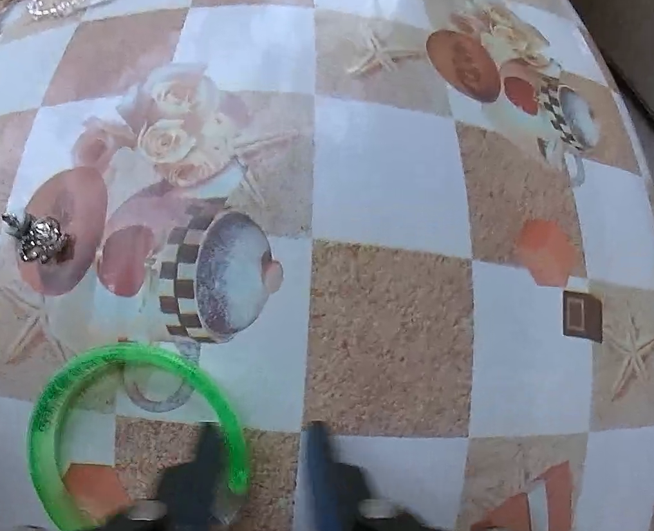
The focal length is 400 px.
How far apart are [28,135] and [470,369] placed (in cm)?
21.2

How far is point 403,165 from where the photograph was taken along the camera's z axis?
155 millimetres

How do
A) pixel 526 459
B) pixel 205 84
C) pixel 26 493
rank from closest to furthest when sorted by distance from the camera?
pixel 26 493, pixel 526 459, pixel 205 84

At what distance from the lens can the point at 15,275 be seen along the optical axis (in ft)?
0.393

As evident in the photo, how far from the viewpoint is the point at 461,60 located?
0.593ft

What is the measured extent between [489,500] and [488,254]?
0.095 meters

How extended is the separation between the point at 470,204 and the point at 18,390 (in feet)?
0.629

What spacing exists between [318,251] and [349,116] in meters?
0.063

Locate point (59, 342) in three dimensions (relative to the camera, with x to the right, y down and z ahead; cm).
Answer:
(-9.5, 2.5, 11.6)

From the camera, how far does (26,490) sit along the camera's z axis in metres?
0.098

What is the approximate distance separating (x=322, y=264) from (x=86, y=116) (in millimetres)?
122

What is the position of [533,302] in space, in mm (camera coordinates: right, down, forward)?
(86, 12, 148)

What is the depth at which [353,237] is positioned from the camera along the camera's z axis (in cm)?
14.3

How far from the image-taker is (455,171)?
15.8cm

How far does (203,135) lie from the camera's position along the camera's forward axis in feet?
0.480

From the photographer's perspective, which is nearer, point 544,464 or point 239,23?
point 544,464

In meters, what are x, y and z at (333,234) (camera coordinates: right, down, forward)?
(0.003, -0.011, 0.142)

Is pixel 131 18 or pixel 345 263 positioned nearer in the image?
pixel 345 263

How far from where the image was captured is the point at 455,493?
123 millimetres

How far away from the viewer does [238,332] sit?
12.7 cm

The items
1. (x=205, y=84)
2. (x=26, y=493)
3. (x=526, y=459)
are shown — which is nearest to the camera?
(x=26, y=493)

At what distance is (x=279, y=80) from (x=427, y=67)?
7.3cm

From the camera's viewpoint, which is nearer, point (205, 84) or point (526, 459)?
point (526, 459)
